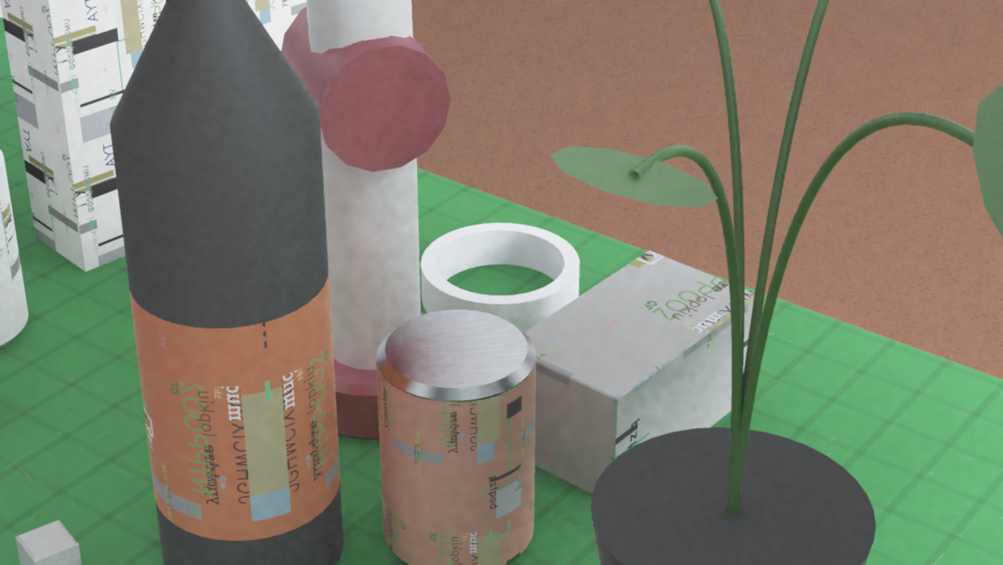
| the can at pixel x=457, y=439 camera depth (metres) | 0.828 |
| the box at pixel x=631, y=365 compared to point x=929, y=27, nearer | box at pixel x=631, y=365 |
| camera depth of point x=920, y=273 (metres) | 2.380 |
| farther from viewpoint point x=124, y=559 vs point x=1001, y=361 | point x=1001, y=361 |
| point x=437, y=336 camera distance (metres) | 0.854 |
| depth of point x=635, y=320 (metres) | 0.950 |
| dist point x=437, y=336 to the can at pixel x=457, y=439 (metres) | 0.054 |
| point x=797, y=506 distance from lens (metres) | 0.754 |
